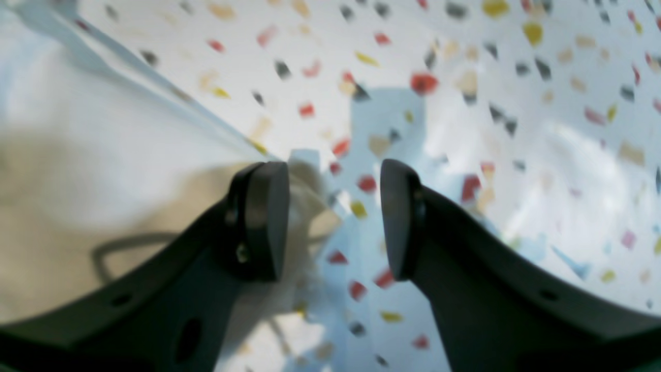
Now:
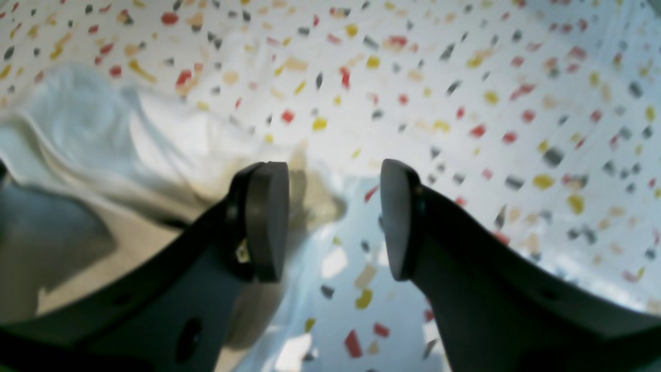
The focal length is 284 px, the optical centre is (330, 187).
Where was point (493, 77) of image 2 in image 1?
out of view
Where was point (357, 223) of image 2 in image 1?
[243, 71]
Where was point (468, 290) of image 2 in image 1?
on the gripper
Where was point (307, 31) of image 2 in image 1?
out of view
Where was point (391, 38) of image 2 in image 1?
out of view
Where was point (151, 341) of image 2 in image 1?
on the gripper
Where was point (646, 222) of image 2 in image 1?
[606, 47]
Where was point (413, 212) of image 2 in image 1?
on the gripper
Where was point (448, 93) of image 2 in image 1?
out of view
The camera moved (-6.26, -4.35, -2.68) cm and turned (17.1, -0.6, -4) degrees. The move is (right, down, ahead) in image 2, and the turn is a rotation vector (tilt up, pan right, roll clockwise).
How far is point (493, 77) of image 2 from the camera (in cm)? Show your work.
Same point in image 1: out of view, so can't triangulate
Depth ≈ 24.0 cm
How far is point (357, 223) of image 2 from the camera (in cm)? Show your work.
Same point in image 1: (243, 71)
Lens distortion: small
Without the rotation = (243, 71) rotated by (-17.1, 0.6, 4) degrees = (257, 157)
Parallax in x = 257 - 357 = -100 px
Pixels from centre = 257 - 330 = -73 px
Depth = (focal length × move right - pixels from centre × move ahead) / parallax = (284 × (-6.26) - (-73) × (-2.68)) / (-100) = (-1777.84 - 195.64) / (-100) = -1973.48 / (-100) = 19.7 cm
